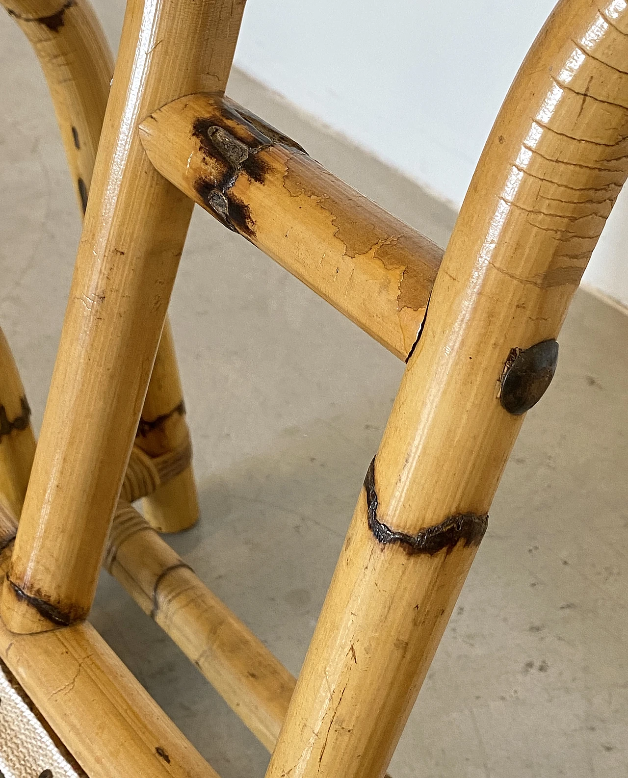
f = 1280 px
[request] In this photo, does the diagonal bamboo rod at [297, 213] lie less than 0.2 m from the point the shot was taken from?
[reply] no
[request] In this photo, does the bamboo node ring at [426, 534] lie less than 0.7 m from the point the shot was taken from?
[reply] yes
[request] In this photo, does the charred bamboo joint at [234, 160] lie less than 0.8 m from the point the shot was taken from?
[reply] yes
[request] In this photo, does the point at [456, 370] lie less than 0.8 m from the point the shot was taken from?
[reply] yes
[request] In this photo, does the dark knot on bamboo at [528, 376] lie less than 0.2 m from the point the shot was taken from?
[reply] no
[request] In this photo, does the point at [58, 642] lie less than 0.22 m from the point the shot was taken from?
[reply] no
